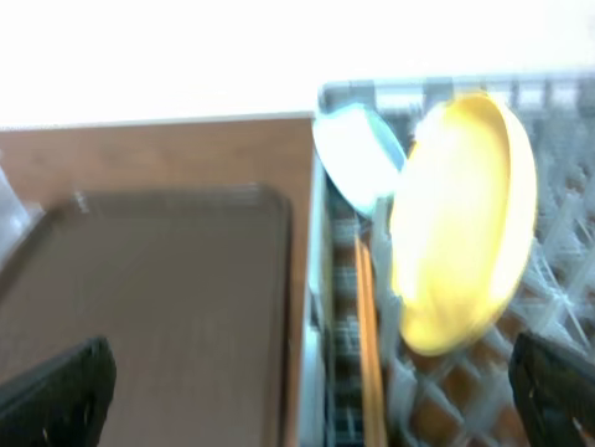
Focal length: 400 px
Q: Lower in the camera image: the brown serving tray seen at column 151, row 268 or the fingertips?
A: The fingertips are lower in the camera image.
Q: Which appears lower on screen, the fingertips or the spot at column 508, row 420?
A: In the frame, the spot at column 508, row 420 appears lower than the fingertips.
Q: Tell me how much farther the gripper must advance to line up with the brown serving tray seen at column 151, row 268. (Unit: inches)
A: That'd be 11.3 inches.
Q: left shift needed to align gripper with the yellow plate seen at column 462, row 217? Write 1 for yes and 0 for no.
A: 0
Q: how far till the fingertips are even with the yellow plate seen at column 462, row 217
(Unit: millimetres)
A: I'd say 205 millimetres.
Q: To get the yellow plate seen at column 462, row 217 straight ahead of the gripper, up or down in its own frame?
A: It's down in the gripper's frame.
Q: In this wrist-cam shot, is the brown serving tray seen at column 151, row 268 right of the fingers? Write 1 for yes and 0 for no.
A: 0
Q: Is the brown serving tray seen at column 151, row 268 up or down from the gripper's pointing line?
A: Move the gripper down.
